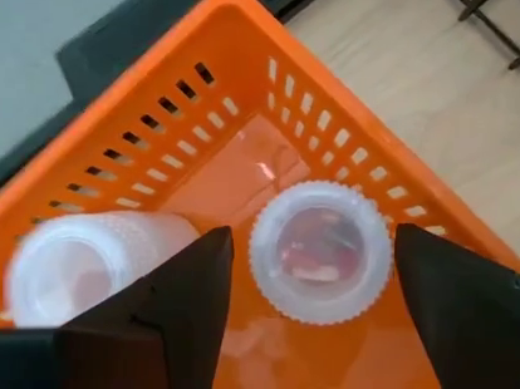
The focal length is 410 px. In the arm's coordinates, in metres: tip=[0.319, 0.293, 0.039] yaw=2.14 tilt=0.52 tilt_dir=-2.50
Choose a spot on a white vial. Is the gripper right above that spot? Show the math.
White vial: pixel (319, 250)
Where the gripper would land: (314, 237)
Gap right in the image ≈ 0.001 m
Gap up in the image ≈ -0.003 m
Image right, in the arm's axes = (cos(yaw), sin(yaw)) = (cos(2.14), sin(2.14)) = (-0.539, 0.842)
Image up, in the arm's axes = (-sin(yaw), cos(yaw)) = (-0.842, -0.539)
Move = gap right × image right + gap up × image up = 0.001 × (-0.539, 0.842) + (-0.003) × (-0.842, -0.539) = (0.002, 0.002) m
Target = tip + move = (0.319, 0.293) + (0.002, 0.002) = (0.321, 0.295) m
Distance to move = √(0.002² + 0.002²) = 0.003 m
Lined up (within 0.02 m)? 0.003 < 0.02, so yes
